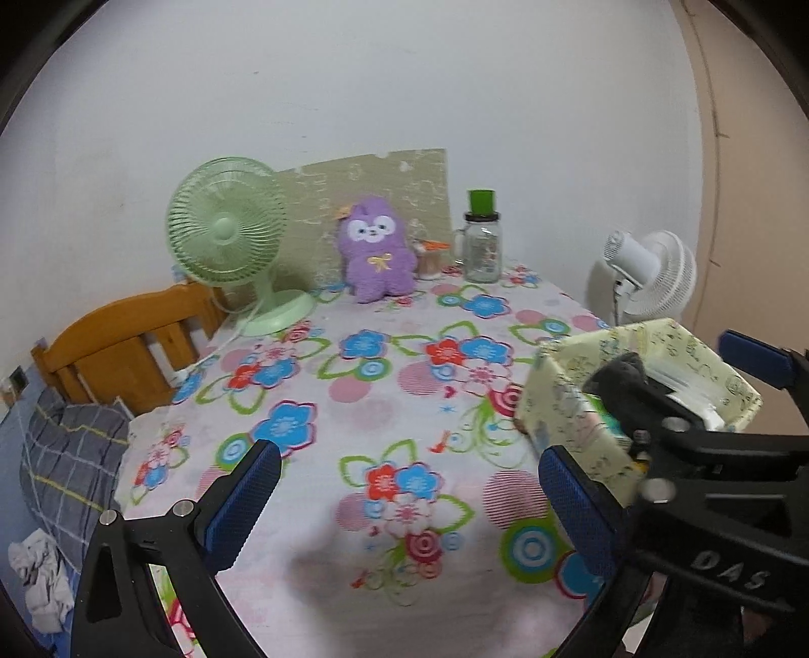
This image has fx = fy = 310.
1. Suppose the left side of the image were blacked out. Would the green fan be hidden?
yes
2. If a box is put right beside the purple plush toy on its left-hand side in the picture, is it horizontally closer to the green fan than the purple plush toy is?
yes
3. Someone ordered these by distance from the lens, farthest first: the green fan, then the purple plush toy. Is that wrong or correct?
wrong
